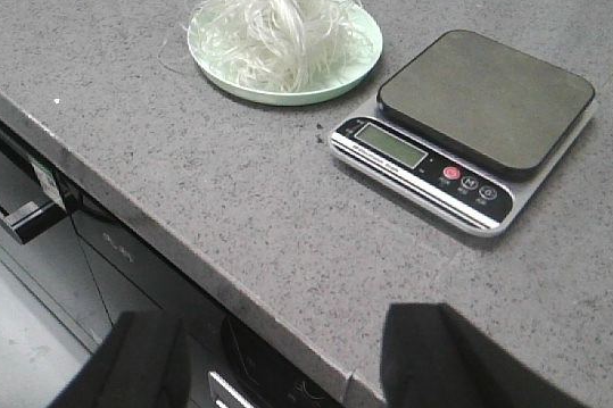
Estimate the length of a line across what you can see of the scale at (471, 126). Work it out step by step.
Actual size ≈ 14.0 cm
Edge pixels: (391, 78), (549, 170)
Size in the image = √((549 − 391)² + (170 − 78)²) = 183 px
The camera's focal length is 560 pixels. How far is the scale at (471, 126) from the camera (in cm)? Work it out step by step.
Distance from the camera = focal length × actual size ÷ size in the image = 560 × 14.0 ÷ 183 = 42.8 cm
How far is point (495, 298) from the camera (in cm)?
36.9
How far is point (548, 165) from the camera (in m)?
0.421
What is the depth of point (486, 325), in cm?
35.6
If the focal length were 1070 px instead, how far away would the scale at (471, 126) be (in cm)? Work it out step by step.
Distance from the camera = focal length × actual size ÷ size in the image = 1070 × 14.0 ÷ 183 = 81.9 cm
